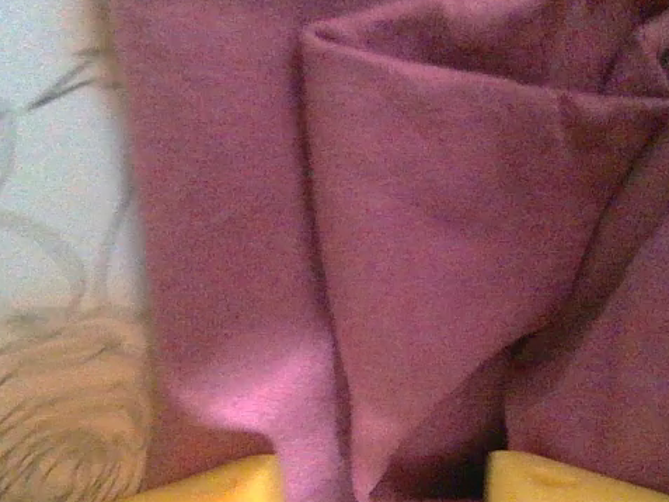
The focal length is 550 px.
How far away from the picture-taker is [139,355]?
0.231 ft

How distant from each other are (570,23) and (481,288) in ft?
0.136

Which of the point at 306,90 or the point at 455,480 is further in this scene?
the point at 455,480

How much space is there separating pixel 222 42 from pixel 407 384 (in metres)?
0.055

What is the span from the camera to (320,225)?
0.077m

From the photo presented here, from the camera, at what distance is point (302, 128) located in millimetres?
72

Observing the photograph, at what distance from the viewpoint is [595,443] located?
0.255 ft

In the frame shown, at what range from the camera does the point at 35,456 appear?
6.5 cm

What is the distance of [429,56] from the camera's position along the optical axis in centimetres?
7.3

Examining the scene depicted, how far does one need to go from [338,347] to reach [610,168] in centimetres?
5.1

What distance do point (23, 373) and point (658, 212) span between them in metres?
0.086

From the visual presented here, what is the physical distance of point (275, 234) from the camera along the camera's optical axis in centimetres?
7.5

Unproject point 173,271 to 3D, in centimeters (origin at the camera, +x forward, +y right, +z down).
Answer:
(6.9, -2.0, 0.3)

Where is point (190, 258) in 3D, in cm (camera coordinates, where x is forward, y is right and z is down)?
(7.0, -1.8, 0.1)

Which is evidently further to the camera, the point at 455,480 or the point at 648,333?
the point at 455,480

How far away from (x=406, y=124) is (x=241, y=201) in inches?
0.92

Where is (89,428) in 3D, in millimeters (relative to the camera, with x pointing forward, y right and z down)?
(69, -30, 22)

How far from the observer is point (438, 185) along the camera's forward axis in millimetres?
76

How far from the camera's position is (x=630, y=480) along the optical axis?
7.2cm

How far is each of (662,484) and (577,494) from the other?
0.011m
